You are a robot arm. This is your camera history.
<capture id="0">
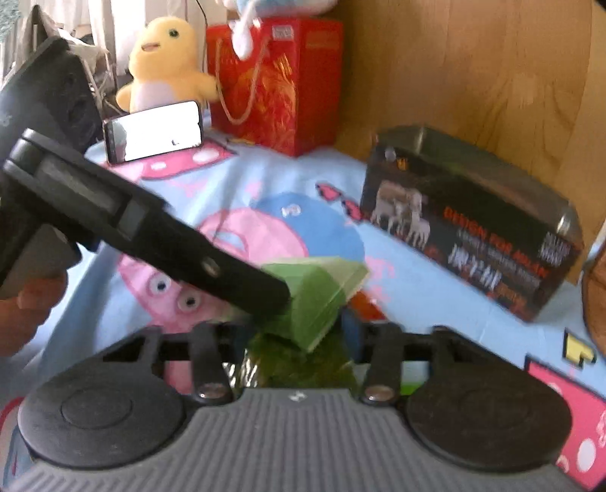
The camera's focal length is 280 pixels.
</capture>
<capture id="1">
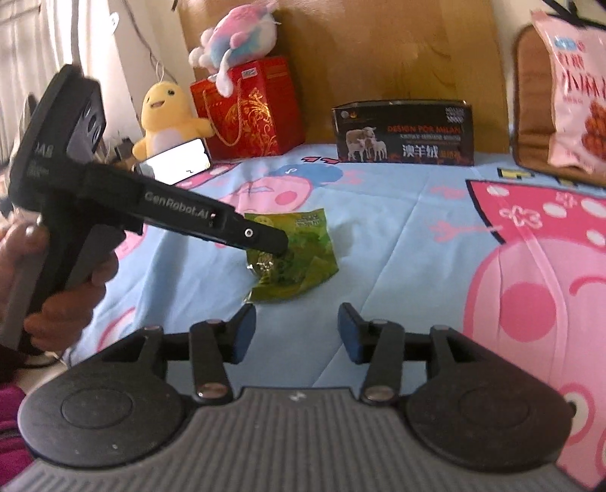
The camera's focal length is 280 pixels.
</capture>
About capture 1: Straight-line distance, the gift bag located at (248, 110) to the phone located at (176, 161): 17.3 centimeters.
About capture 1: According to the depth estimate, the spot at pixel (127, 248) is 31.3 centimeters from the camera.
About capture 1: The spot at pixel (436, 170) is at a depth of 30.4 centimeters.
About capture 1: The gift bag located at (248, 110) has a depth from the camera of 49.0 centimeters.
